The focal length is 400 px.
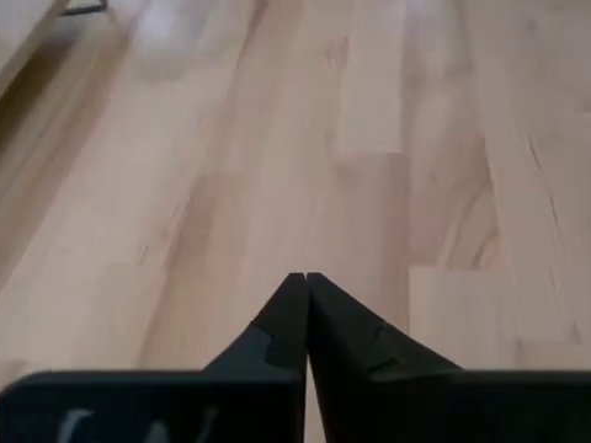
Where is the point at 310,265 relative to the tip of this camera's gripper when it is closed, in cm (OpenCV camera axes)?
(0.5, 0.5, 12.0)

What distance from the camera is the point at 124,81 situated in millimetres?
358

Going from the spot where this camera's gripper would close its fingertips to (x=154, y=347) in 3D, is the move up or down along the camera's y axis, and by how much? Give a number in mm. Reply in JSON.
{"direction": "down", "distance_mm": 50}

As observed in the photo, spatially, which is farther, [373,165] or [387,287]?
[373,165]

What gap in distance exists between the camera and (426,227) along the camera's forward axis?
234 millimetres

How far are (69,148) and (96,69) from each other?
4.19 inches

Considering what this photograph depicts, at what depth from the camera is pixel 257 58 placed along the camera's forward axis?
34.6 cm

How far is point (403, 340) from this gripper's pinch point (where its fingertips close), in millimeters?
44

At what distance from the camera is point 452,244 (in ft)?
0.74

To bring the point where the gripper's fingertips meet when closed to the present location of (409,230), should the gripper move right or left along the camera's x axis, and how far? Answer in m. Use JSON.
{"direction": "right", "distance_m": 0.062}

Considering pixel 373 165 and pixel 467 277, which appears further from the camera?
pixel 373 165

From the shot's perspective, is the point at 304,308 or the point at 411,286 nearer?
the point at 304,308

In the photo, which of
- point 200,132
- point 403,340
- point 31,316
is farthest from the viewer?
point 200,132

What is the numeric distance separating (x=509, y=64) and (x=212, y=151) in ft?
0.74

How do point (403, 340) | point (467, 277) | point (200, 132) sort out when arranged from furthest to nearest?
point (200, 132) → point (467, 277) → point (403, 340)

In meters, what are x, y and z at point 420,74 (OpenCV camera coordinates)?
(0.093, -0.110, 0.305)

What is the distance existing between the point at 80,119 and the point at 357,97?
237 mm

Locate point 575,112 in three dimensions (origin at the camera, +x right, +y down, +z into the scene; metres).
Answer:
(0.179, -0.070, 0.265)

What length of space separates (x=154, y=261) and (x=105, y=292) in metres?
0.04

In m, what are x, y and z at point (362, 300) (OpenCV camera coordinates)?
(0.035, 0.042, 0.214)

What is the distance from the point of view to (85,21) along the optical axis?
0.43m

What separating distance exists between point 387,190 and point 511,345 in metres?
0.11

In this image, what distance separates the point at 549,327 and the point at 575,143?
0.12 meters

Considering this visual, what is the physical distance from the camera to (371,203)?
247 mm

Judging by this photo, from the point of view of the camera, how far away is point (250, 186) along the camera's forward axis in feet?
0.88

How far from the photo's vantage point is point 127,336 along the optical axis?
221mm

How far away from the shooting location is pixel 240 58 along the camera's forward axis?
35.0cm
